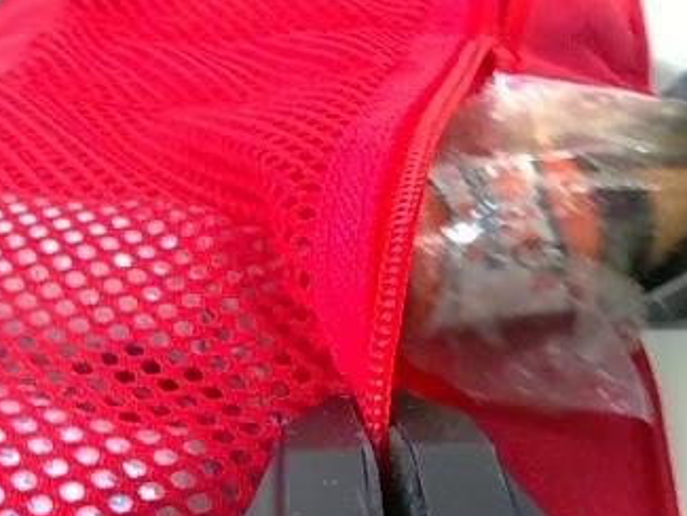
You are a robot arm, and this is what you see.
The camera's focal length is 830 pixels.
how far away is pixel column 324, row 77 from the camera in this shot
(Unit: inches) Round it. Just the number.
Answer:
7
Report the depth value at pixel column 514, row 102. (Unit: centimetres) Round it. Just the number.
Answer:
14
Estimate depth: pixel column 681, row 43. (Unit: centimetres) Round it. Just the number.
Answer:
22
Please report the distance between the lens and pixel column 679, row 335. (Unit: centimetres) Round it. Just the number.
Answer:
14
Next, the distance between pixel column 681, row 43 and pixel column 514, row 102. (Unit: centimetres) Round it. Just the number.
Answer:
10
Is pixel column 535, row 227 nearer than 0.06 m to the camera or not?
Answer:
no
